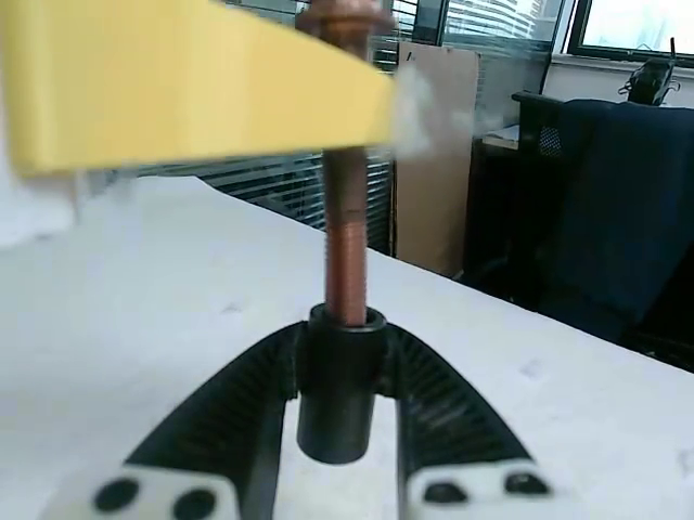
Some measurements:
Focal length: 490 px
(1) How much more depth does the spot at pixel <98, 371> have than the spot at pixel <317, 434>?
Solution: Approximately 7.7 inches.
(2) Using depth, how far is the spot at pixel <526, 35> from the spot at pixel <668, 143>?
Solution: My estimate is 55.2 inches.
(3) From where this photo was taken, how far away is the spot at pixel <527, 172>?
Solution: Maybe 24.8 inches.
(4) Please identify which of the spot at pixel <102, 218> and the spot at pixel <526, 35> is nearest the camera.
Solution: Looks like the spot at pixel <102, 218>.
